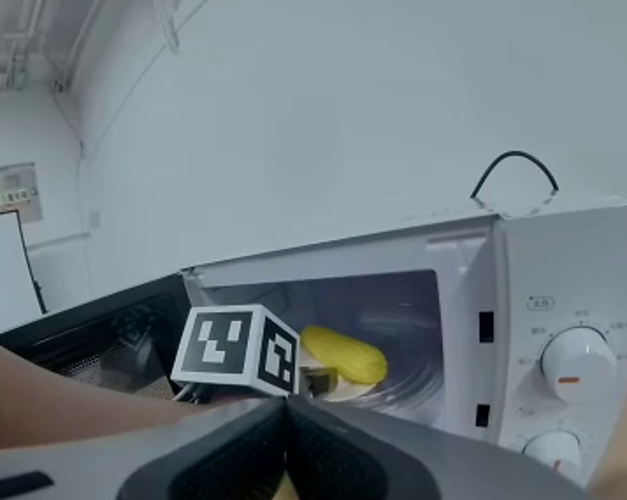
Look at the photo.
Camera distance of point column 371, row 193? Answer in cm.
Looks like 69.8 cm.
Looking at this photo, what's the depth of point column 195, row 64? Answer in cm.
91.6 cm from the camera.
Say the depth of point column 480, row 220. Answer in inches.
Looks like 5.7 in.
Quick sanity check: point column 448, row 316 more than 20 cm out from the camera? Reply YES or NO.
NO
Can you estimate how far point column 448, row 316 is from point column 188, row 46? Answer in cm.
134.2 cm or so.
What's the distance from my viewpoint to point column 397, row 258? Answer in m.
About 0.177 m from the camera.
